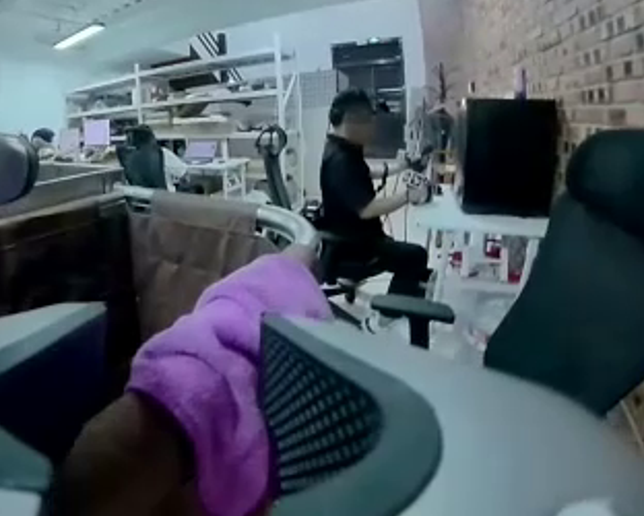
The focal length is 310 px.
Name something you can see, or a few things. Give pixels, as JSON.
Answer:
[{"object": "rail", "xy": [287, 221]}, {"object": "cloth", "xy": [221, 387]}]

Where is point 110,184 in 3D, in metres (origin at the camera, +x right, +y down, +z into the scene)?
(-0.384, -0.112, 0.481)

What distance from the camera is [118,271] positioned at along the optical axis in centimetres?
52.0

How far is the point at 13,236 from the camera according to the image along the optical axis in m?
0.31

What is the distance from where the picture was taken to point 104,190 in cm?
47.0

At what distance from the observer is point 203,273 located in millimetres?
517

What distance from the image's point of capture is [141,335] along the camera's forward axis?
60.2 cm

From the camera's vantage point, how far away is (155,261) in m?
0.53

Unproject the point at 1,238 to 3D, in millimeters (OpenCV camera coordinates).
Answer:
(-416, 18, 288)

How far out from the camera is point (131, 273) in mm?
551

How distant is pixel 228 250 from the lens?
1.623 feet
